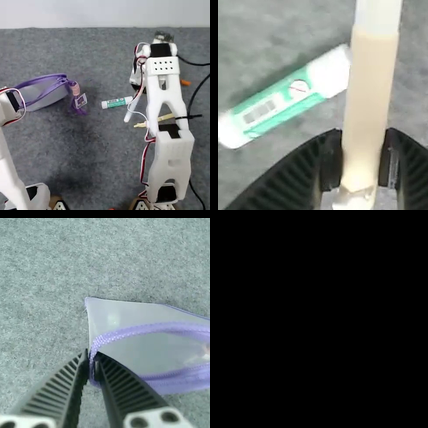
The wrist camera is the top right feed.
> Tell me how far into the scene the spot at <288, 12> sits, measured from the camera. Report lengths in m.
Approximately 0.205 metres.
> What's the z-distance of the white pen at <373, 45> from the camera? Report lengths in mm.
The depth is 112 millimetres.
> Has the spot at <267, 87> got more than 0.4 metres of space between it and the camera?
No
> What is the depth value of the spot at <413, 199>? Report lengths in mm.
The spot at <413, 199> sits about 101 millimetres away.
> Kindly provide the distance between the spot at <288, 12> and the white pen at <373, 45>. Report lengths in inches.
They're about 4.1 inches apart.
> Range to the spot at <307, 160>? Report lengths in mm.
About 118 millimetres from the camera.
